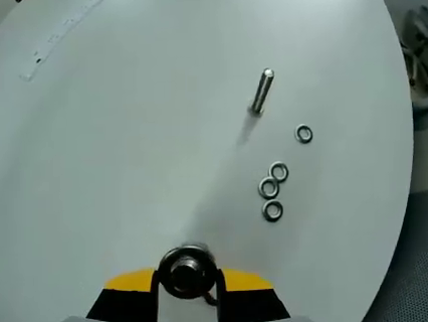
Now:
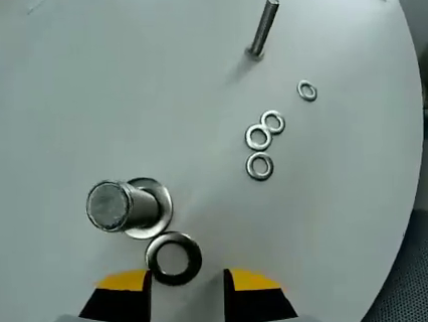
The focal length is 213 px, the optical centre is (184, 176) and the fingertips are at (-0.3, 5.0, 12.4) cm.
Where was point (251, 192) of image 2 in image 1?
[268, 231]
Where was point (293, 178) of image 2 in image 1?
[300, 212]
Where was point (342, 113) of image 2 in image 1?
[335, 144]
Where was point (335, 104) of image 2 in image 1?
[329, 138]
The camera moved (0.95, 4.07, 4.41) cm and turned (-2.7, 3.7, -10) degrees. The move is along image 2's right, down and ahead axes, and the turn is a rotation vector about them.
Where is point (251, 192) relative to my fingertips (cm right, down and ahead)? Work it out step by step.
In image 1: (268, 231)
Lens distortion: too large to triangulate
Estimated depth ≈ 13.6 cm
Right of the camera = (x − centre x) × depth / focal length = (251 − 184) × 13.6 / 213 = 4.3 cm
Down from the camera = (y − centre y) × depth / focal length = (192 − 176) × 13.6 / 213 = 1.0 cm
Offset = (right, down, depth) − fingertips = (4.3, 1.0, 13.6) − (-0.3, 5.0, 12.4) = (4.6, -4.0, 1.2) cm
Between the fingers? no
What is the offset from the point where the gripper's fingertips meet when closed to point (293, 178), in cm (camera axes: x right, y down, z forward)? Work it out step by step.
In image 1: (300, 212)
Lens distortion: too large to triangulate
Estimated depth ≈ 13.7 cm
Right of the camera ≈ 7.7 cm
Down from the camera ≈ 0.1 cm
Offset = (right, down, depth) − fingertips = (7.7, 0.1, 13.7) − (-0.3, 5.0, 12.4) = (8.0, -4.9, 1.3) cm
Between the fingers? no
